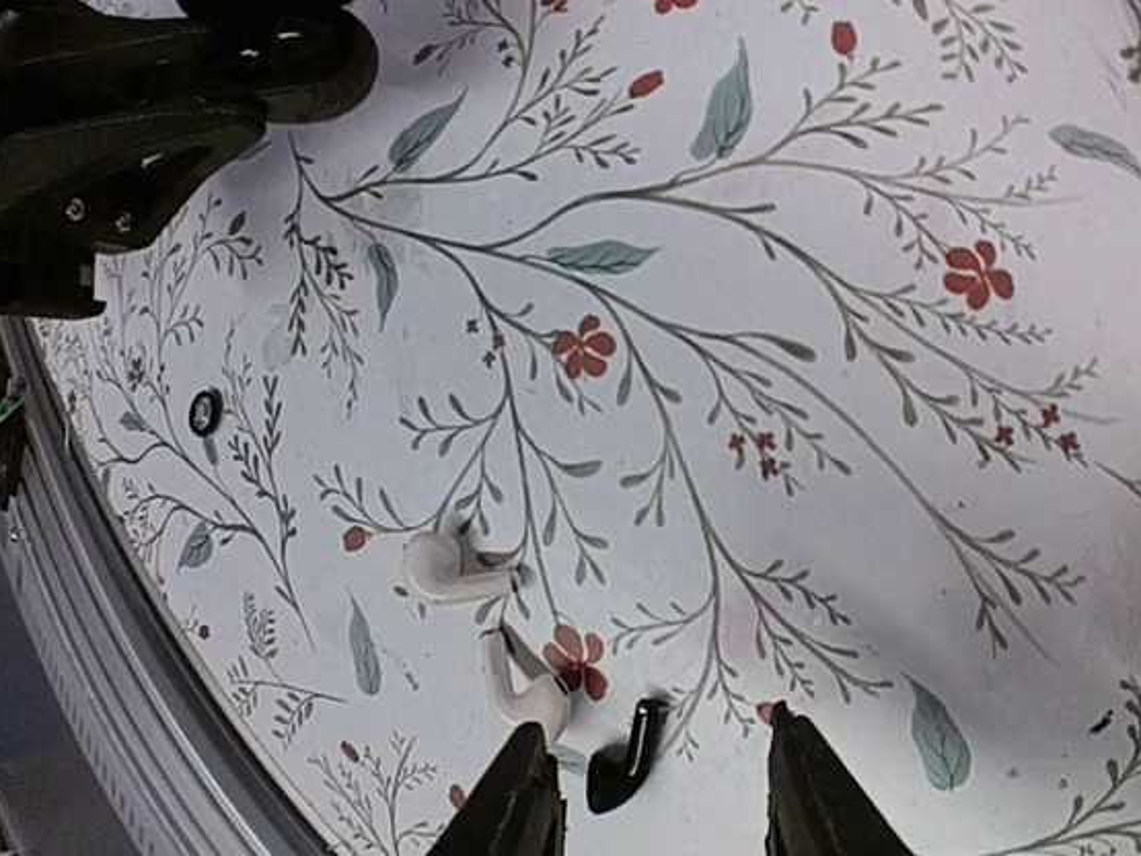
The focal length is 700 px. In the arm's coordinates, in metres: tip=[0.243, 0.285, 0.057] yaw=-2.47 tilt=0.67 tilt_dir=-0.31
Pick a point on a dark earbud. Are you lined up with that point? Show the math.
Dark earbud: pixel (615, 780)
Spot straight below the gripper: (758, 659)
Error right in the image ≈ -0.034 m
Error up in the image ≈ -0.033 m
Image right, in the arm's axes = (cos(yaw), sin(yaw)) = (cos(-2.47), sin(-2.47)) = (-0.783, -0.622)
Image up, in the arm's axes = (-sin(yaw), cos(yaw)) = (0.622, -0.783)
Move = error right × image right + error up × image up = -0.034 × (-0.783, -0.622) + (-0.033) × (0.622, -0.783) = (0.006, 0.047) m
New position = tip + move = (0.243, 0.285) + (0.006, 0.047) = (0.249, 0.332) m
Distance to move = √(0.006² + 0.047²) = 0.047 m
Lined up (within 0.02 m)? 0.047 ≥ 0.02, so no
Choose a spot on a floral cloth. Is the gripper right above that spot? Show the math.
Floral cloth: pixel (780, 262)
Spot straight below the gripper: (758, 659)
Error right in the image ≈ 0.008 m
Error up in the image ≈ 0.083 m
Image right, in the arm's axes = (cos(yaw), sin(yaw)) = (cos(-2.47), sin(-2.47)) = (-0.783, -0.622)
Image up, in the arm's axes = (-sin(yaw), cos(yaw)) = (0.622, -0.783)
Move = error right × image right + error up × image up = 0.008 × (-0.783, -0.622) + 0.083 × (0.622, -0.783) = (0.045, -0.070) m
New position = tip + move = (0.243, 0.285) + (0.045, -0.070) = (0.288, 0.215) m
Distance to move = √(0.045² + (-0.070)²) = 0.083 m
Lined up (within 0.02 m)? 0.083 ≥ 0.02, so no
